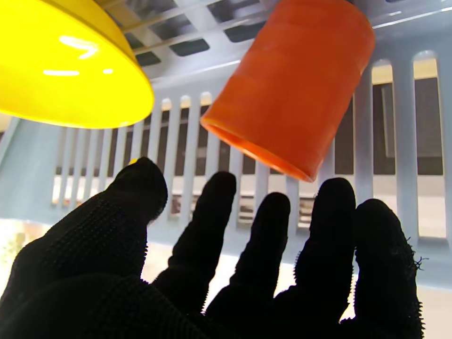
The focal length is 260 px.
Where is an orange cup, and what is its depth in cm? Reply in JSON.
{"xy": [291, 89], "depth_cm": 11.6}
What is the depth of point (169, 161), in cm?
21.7
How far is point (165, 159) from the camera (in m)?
0.22
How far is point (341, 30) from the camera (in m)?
0.12
